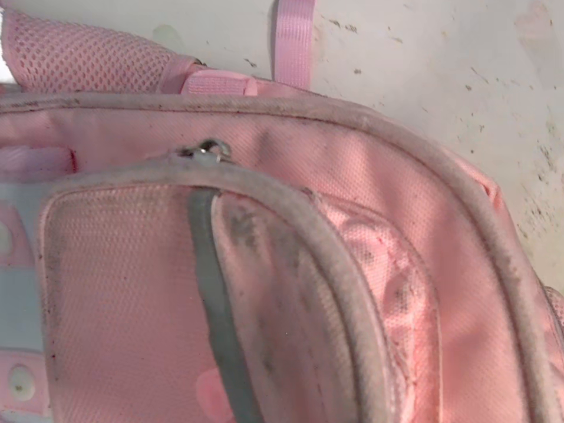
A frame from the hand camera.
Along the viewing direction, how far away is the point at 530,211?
About 29 centimeters

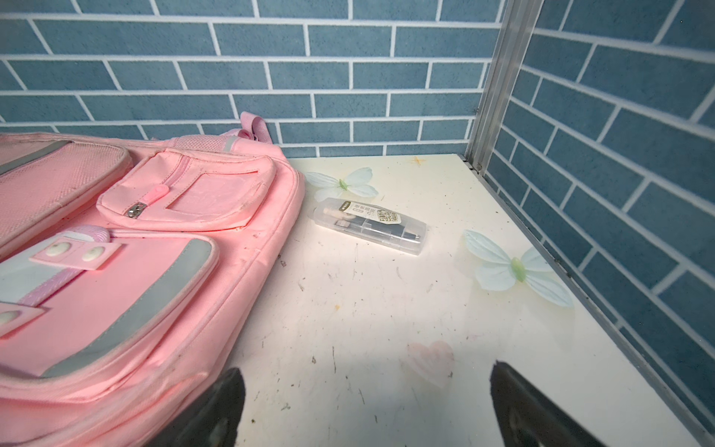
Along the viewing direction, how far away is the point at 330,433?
About 16 centimeters

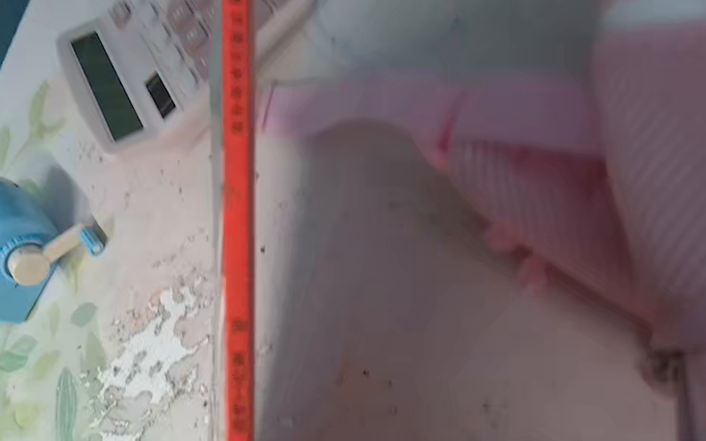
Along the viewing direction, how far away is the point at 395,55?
About 27 centimeters

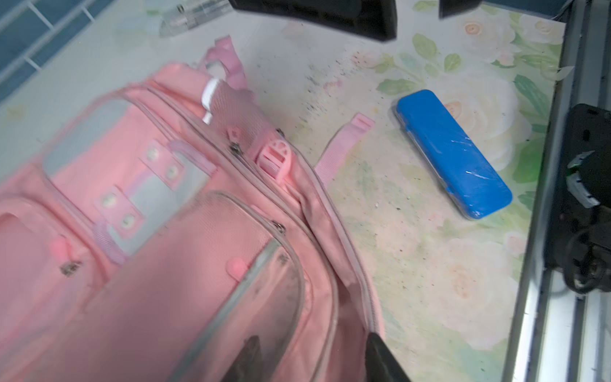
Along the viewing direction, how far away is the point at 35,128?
About 36 centimeters

